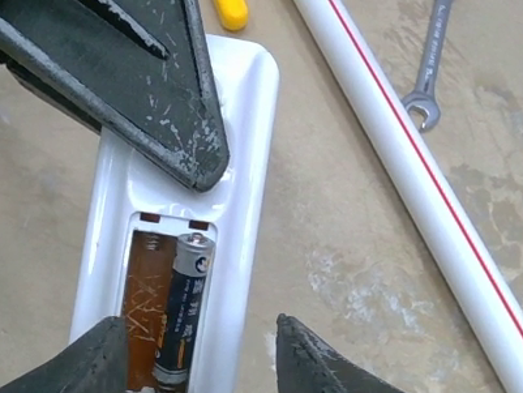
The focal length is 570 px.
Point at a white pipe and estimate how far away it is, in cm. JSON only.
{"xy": [519, 359], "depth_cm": 26.7}
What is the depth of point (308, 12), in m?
0.355
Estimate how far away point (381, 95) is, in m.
0.320
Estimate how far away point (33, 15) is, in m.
0.142
